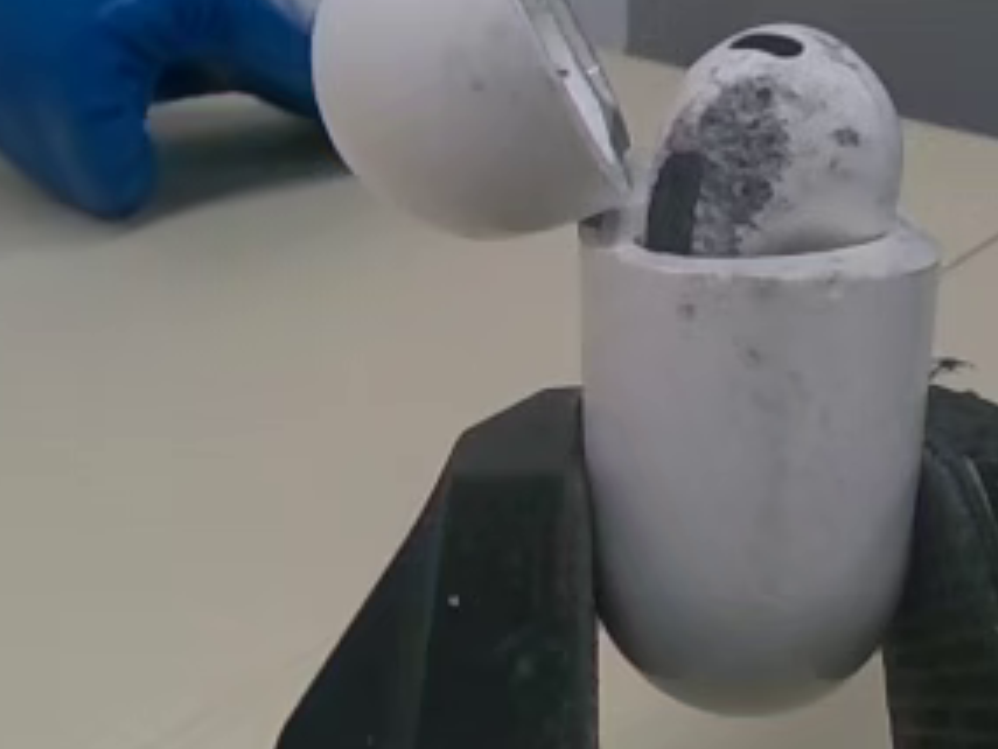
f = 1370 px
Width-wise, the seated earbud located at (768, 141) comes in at 0.5 inches.
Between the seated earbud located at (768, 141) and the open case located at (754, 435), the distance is 0.6 inches.
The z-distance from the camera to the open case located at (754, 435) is 2.9 inches.
